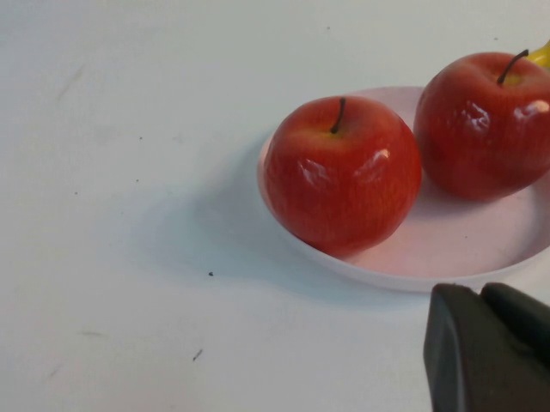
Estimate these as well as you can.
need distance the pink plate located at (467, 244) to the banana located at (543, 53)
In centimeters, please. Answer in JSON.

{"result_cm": 21.4}

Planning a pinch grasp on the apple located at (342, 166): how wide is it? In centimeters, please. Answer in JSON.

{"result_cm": 7.7}

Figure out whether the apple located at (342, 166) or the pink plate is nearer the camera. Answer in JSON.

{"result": "apple"}

